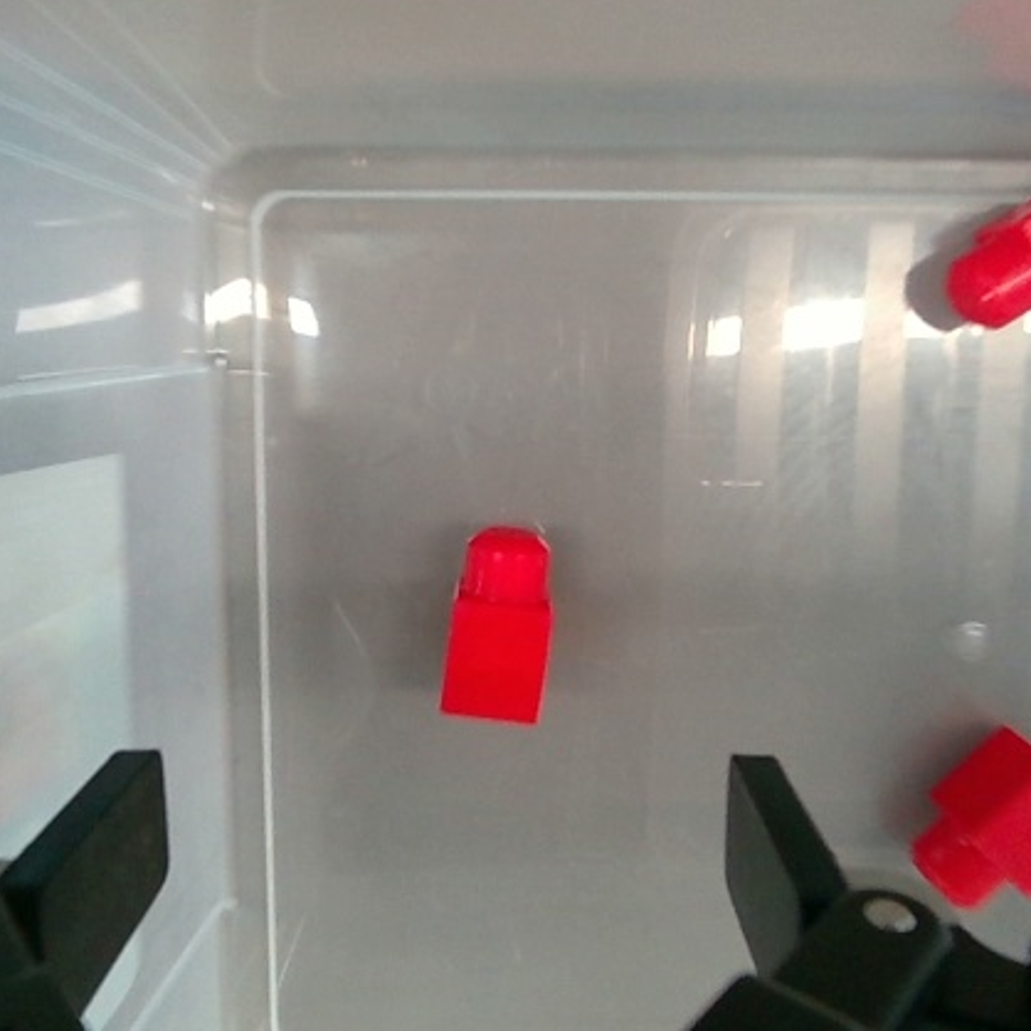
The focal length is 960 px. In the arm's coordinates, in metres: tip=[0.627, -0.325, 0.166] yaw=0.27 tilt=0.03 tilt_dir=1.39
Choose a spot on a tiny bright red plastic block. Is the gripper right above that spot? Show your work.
Tiny bright red plastic block: at (499, 627)
Going straight down, the gripper lands at: (468, 625)
Gap right in the image: about 0.010 m
Gap up in the image: about -0.001 m
Image right, in the arm's axes = (cos(yaw), sin(yaw)) = (cos(0.27), sin(0.27)) = (0.964, 0.267)
Image up, in the arm's axes = (-sin(yaw), cos(yaw)) = (-0.267, 0.964)
Move = gap right * image right + gap up * image up = 0.010 * (0.964, 0.267) + (-0.001) * (-0.267, 0.964) = (0.010, 0.002) m
Target = tip + move = (0.627, -0.325) + (0.010, 0.002) = (0.637, -0.323) m
Distance to move = sqrt(0.010^2 + 0.002^2) = 0.010 m
Lined up (within 0.02 m)? 0.010 < 0.02, so yes
